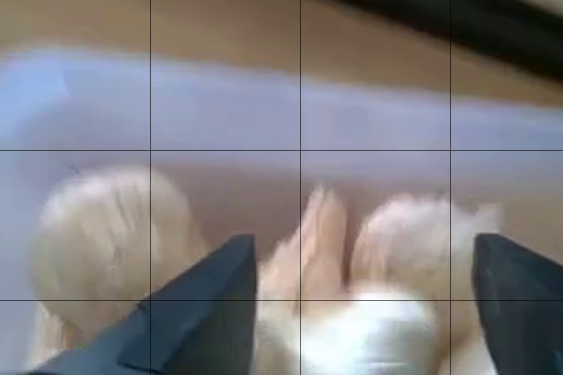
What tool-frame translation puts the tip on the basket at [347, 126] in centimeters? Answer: Left by 0.4 cm / up by 1.4 cm / forward by 4.2 cm
